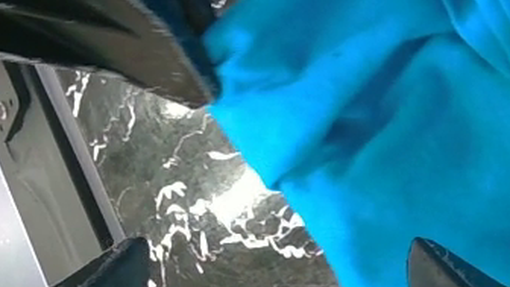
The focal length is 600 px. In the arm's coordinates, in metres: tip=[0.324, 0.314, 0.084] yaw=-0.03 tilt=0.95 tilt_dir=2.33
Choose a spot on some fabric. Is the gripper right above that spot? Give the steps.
Fabric: at (498, 61)
Going straight down, the gripper lands at: (352, 221)
Error right in the picture ≈ 0.035 m
Error up in the picture ≈ 0.046 m
Picture right, in the arm's axes = (cos(yaw), sin(yaw)) = (cos(-0.03), sin(-0.03)) = (1.000, -0.030)
Picture up, in the arm's axes = (-sin(yaw), cos(yaw)) = (0.030, 1.000)
Move = error right * picture right + error up * picture up = 0.035 * (1.000, -0.030) + 0.046 * (0.030, 1.000) = (0.036, 0.045) m
Target = tip + move = (0.324, 0.314) + (0.036, 0.045) = (0.360, 0.359) m
Distance to move = sqrt(0.036^2 + 0.045^2) = 0.058 m
Lined up (within 0.02 m)? 0.058 >= 0.02, so no
